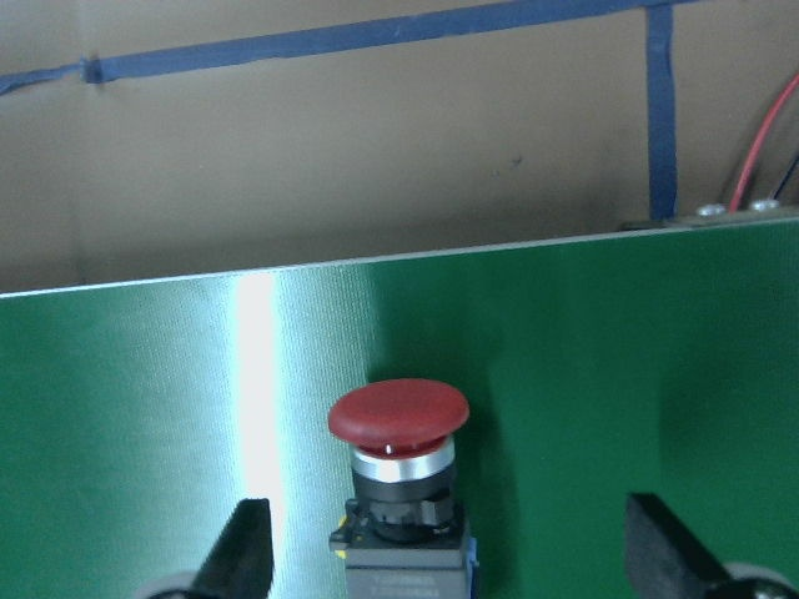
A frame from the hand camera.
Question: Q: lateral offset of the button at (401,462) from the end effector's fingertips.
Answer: The TCP must translate sideways to align with the button at (401,462), by 1.2 centimeters to the left.

